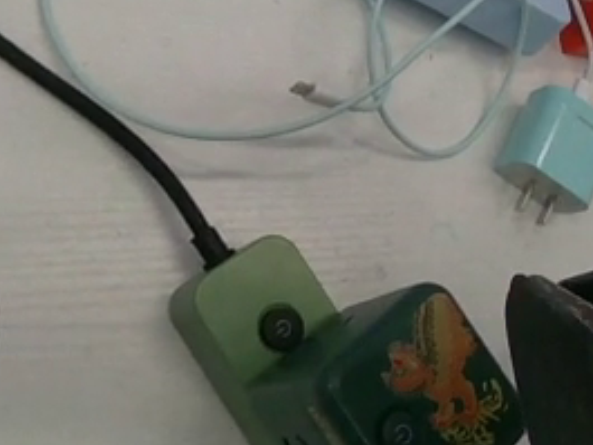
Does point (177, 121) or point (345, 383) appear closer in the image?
point (345, 383)

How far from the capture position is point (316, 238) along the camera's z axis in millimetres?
355

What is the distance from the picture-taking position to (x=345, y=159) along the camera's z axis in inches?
14.49

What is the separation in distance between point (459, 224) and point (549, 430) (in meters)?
0.259

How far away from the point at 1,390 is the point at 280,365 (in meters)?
0.094

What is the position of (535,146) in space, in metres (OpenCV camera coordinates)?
(0.104, -0.033, 0.376)

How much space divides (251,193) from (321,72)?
0.211 ft

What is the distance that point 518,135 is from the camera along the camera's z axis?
1.271 ft

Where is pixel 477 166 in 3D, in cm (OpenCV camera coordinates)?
(8.2, -2.6, 39.5)

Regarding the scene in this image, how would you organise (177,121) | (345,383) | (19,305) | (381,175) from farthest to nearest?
1. (381,175)
2. (177,121)
3. (19,305)
4. (345,383)

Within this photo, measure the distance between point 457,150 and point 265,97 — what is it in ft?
0.304

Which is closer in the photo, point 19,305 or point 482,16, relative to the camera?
point 19,305

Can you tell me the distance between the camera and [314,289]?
1.044 feet

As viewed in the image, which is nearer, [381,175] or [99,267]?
[99,267]

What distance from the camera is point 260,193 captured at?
0.349 m

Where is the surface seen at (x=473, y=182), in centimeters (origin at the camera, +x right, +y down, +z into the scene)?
(7.9, -1.9, 39.2)

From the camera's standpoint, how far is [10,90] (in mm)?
318

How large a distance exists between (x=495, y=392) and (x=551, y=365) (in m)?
0.147

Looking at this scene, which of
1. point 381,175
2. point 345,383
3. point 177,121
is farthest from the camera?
point 381,175

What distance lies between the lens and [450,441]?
257mm

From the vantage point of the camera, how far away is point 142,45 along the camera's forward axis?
34.2cm

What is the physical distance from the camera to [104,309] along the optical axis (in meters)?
0.316

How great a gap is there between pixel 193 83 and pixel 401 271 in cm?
11.6
